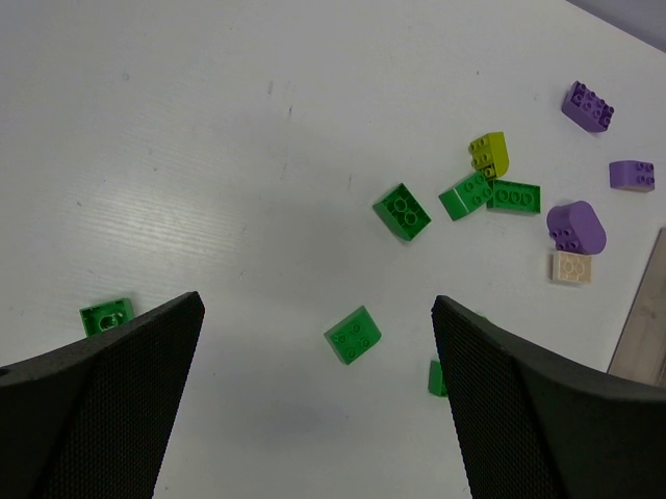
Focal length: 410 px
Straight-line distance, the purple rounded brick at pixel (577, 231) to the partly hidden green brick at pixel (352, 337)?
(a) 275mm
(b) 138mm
(a)
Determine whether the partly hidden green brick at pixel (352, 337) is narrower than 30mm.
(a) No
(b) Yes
(a)
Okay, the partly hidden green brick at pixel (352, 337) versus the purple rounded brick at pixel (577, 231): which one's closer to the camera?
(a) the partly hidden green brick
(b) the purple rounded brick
(a)
